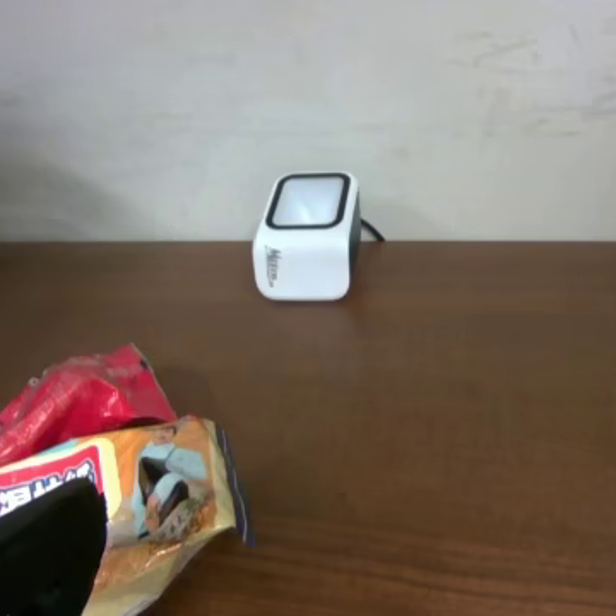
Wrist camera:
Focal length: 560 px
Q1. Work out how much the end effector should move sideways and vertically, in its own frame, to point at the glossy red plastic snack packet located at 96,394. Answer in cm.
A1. The alignment correction needed for the glossy red plastic snack packet located at 96,394 in the gripper's frame is 16.4 centimetres left and 11.5 centimetres down.

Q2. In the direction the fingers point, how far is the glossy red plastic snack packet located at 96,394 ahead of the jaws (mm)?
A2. The glossy red plastic snack packet located at 96,394 is 207 millimetres ahead.

